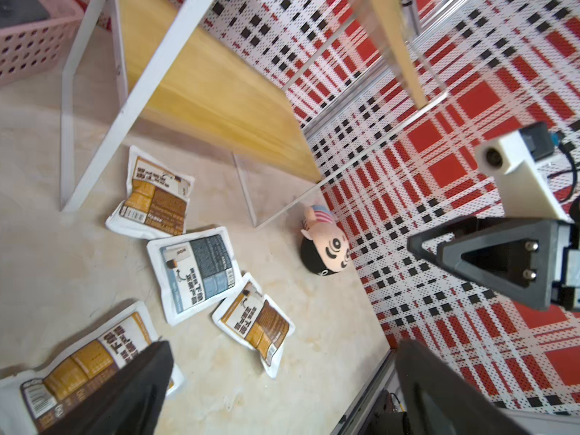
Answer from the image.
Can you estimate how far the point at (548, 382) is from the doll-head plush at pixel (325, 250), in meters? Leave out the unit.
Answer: 0.578
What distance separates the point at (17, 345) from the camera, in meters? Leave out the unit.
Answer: 0.190
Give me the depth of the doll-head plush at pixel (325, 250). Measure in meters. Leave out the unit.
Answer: 0.506
